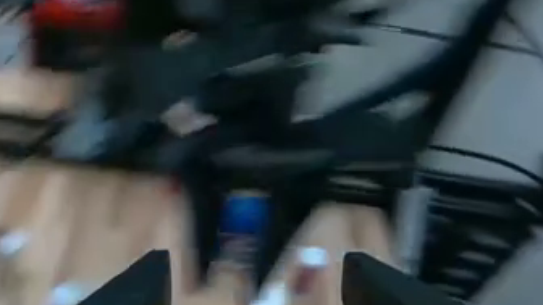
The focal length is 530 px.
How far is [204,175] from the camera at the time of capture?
0.968 feet

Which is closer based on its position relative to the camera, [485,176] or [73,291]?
[73,291]

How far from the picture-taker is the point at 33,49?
1.664 meters

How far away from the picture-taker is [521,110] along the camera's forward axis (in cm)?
255.0

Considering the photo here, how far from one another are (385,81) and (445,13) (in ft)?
9.064

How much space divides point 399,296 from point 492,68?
292.4 cm

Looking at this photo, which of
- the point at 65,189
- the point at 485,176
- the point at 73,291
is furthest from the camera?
the point at 485,176

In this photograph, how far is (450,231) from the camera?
0.767 m

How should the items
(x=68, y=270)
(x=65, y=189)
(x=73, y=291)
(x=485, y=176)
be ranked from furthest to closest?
(x=485, y=176)
(x=65, y=189)
(x=68, y=270)
(x=73, y=291)

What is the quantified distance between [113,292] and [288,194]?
18.6 cm

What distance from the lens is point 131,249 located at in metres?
0.591

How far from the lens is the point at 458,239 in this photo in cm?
77.5

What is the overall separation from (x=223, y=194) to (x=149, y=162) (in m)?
0.412

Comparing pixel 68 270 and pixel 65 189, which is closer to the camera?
pixel 68 270

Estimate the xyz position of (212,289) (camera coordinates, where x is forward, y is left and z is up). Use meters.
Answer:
(0.579, 0.067, -0.155)

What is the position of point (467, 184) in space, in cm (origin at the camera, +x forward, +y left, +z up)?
(78.5, -27.8, -4.8)

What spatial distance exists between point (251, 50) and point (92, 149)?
18.87 inches

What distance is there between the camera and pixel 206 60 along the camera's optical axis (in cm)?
23.3

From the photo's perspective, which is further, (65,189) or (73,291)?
(65,189)

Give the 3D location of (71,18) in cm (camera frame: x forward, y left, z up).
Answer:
(165.6, 64.9, 43.5)

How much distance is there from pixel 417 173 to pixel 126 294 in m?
0.631

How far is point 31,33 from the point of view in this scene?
168.1cm

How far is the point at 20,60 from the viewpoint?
5.707ft
